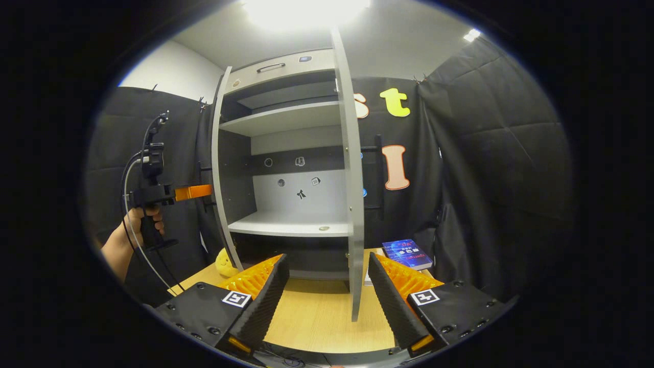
point (465, 167)-point (319, 85) closer to camera: Point (319, 85)
point (372, 165) depth value: 1.033 m
depth at point (260, 171): 0.809 m
farther target (point (288, 160), point (435, 204)): Point (435, 204)
distance between point (465, 167) and point (372, 165): 0.593 m
point (221, 172) depth (from camera): 0.545 m
